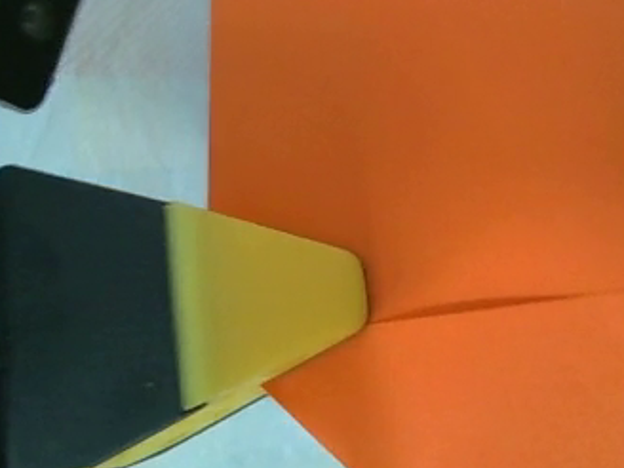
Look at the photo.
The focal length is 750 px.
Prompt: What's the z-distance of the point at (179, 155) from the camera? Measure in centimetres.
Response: 29.1

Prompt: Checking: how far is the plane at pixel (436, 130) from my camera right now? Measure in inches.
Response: 5.7

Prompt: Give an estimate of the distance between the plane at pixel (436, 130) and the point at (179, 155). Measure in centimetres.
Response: 16.4

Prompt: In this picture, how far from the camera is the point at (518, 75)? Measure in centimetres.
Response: 13.5

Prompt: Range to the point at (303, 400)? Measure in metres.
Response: 0.160

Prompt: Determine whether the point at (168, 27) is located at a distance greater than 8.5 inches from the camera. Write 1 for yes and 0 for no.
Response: 1

